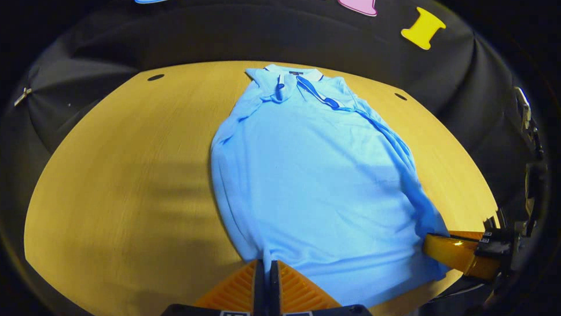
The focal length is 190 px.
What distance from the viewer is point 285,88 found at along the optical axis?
1.153ft

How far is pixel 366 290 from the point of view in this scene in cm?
11.5

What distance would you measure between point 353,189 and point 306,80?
0.31m

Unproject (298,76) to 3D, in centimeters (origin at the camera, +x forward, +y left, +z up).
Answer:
(40.6, -4.3, 22.0)

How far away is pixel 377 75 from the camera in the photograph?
0.61 m

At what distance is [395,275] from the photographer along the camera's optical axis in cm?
12.4

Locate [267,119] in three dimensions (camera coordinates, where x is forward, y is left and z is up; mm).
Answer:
(278, 20, 67)

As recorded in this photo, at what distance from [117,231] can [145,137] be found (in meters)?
0.16

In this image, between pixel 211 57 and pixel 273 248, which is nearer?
pixel 273 248

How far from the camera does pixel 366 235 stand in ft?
0.52

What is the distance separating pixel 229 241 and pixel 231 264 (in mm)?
23

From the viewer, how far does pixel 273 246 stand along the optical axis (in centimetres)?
14.2

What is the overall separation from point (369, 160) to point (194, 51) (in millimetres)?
607

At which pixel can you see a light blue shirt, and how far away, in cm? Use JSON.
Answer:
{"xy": [316, 182], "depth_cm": 20.1}

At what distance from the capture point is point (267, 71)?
0.44 meters

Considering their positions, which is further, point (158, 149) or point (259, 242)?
point (158, 149)

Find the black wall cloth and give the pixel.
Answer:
(246,32)

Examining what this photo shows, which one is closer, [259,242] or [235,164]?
[259,242]

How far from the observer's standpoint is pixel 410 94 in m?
0.68
